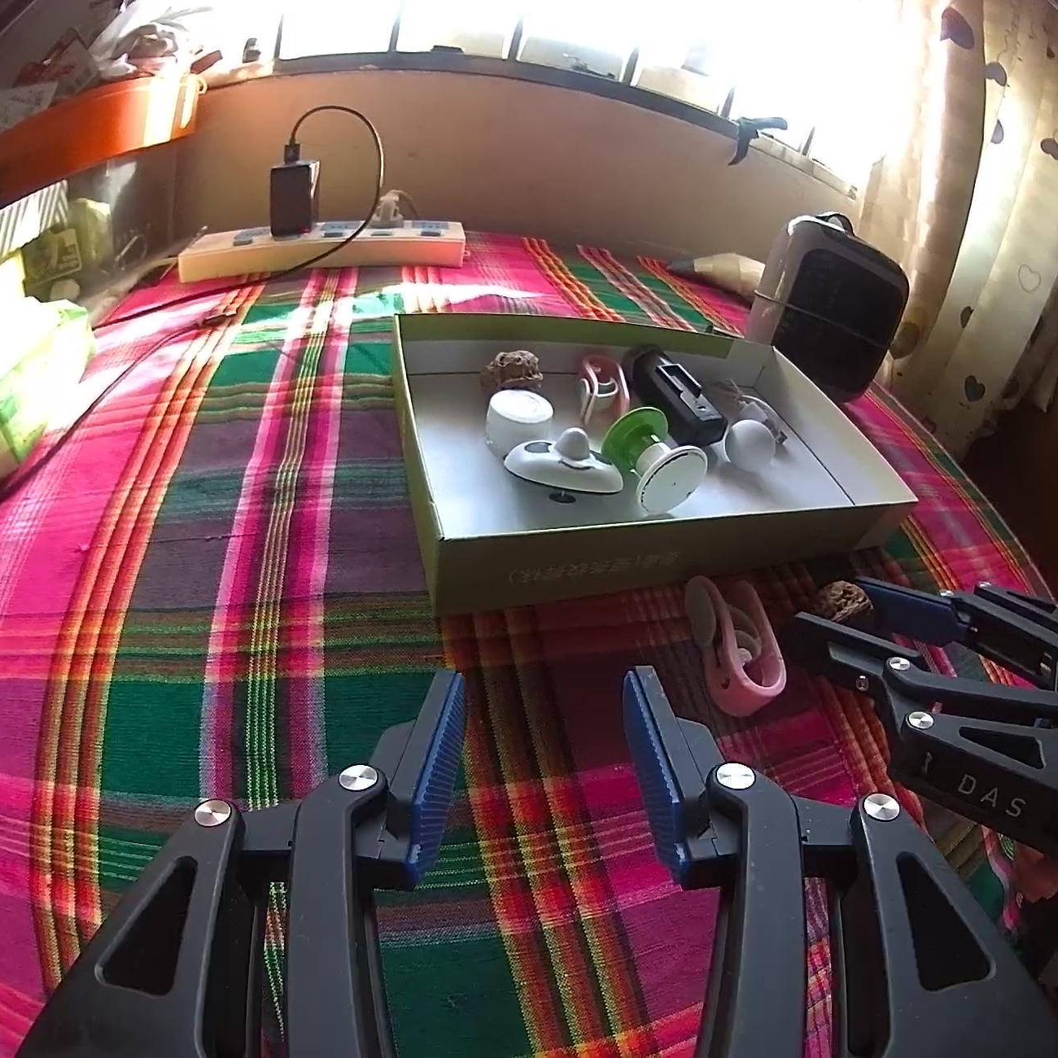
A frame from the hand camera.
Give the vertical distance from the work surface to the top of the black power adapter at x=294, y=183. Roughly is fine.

Roughly 0.09 metres

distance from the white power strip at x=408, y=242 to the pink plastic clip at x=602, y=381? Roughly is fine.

Roughly 0.24 metres

